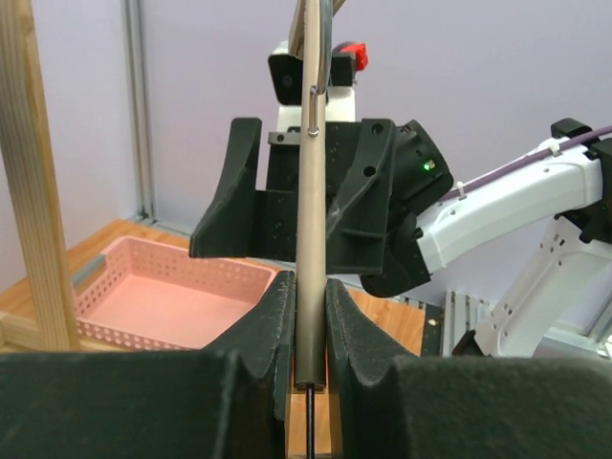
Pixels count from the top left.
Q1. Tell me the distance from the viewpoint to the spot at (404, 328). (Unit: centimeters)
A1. That's 76.0 cm.

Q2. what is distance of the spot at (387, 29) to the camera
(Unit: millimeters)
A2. 681 mm from the camera.

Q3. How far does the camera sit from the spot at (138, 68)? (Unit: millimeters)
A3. Roughly 851 mm from the viewpoint.

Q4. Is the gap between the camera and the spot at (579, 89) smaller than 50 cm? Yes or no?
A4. no

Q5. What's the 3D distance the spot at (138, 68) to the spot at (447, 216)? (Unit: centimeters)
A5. 73.8 cm or so.

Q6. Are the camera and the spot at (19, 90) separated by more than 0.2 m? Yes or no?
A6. yes

